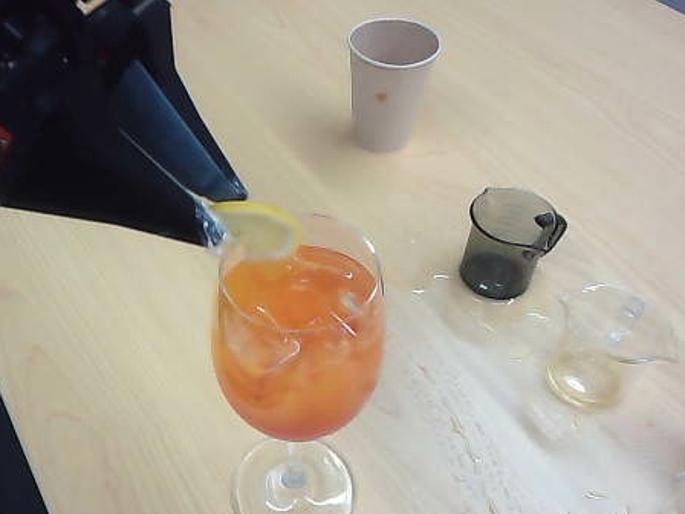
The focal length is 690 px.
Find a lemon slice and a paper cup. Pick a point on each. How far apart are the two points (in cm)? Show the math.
Lemon slice: pixel (265, 228), depth ≈ 27.4 cm
Paper cup: pixel (395, 52), depth ≈ 60.6 cm
Gap across the image ≈ 22.3 cm
Depth gap = 60.6 − 27.4 = 33.2 cm
Distance = √(gap across the image² + depth gap²) = √(22.3² + 33.2²) = 40.0 cm
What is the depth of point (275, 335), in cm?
27.0
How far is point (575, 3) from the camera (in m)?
0.780
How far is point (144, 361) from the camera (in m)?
0.491
